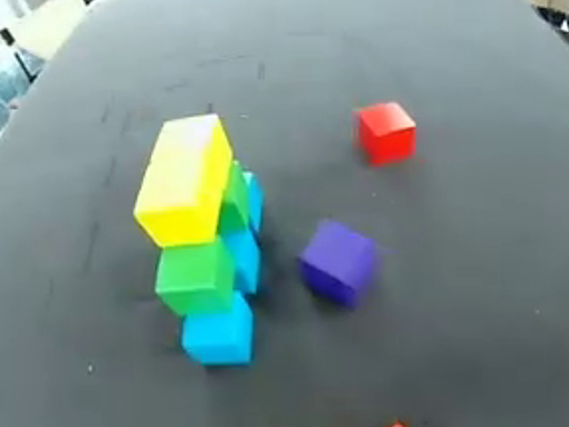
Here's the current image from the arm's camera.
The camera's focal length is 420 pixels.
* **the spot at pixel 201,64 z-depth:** 425 mm
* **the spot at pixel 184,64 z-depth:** 434 mm
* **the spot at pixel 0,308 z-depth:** 282 mm
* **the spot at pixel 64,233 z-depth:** 313 mm
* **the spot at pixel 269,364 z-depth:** 219 mm
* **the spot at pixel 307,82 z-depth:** 371 mm
